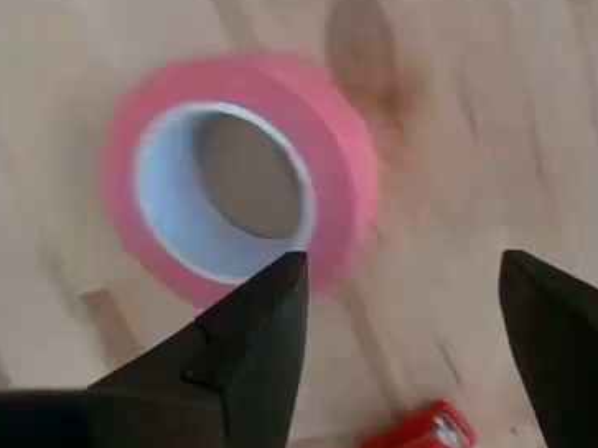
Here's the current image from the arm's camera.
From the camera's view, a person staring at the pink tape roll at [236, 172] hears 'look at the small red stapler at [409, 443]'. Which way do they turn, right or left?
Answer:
right
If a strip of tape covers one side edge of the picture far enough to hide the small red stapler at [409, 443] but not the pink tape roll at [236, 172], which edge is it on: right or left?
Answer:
right
